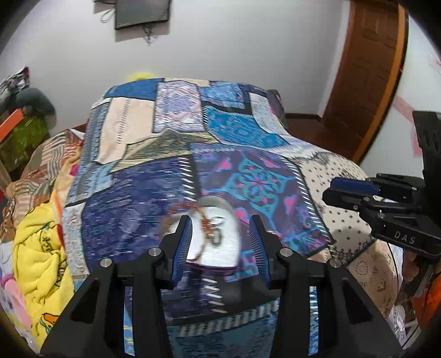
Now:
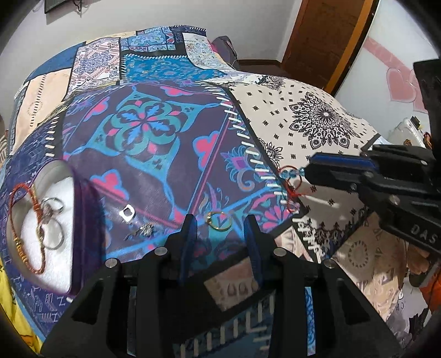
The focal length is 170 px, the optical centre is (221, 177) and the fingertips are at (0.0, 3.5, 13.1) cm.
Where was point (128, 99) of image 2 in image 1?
[244, 164]
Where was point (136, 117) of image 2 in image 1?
[253, 179]
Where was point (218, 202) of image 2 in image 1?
[294, 232]
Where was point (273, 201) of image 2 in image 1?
[319, 234]
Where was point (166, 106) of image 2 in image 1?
[268, 174]
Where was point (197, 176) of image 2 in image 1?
[285, 218]
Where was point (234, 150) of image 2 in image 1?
[301, 205]
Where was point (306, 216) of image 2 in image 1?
[334, 244]
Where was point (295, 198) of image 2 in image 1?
[330, 234]
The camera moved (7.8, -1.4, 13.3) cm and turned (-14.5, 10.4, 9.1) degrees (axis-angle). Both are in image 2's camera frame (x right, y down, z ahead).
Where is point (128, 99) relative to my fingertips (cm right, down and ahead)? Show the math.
Match in image 1: (244, 164)
Lens distortion: too large to triangulate
Depth by eye ≈ 14.9 cm
Right of the camera ≈ -10.1 cm
Down from the camera ≈ -8.4 cm
Offset = (right, down, depth) - fingertips = (-10.1, -8.4, 14.9) - (0.0, 3.5, 13.1) = (-10.1, -11.9, 1.8) cm
Would the fingertips close on that exact spot? no
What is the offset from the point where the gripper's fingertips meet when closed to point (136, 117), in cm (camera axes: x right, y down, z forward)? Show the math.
Match in image 1: (253, 179)
Lens distortion: too large to triangulate
Depth by eye ≈ 13.9 cm
Right of the camera ≈ -8.0 cm
Down from the camera ≈ -5.7 cm
Offset = (right, down, depth) - fingertips = (-8.0, -5.7, 13.9) - (0.0, 3.5, 13.1) = (-8.0, -9.2, 0.8) cm
Would the fingertips close on that exact spot? no
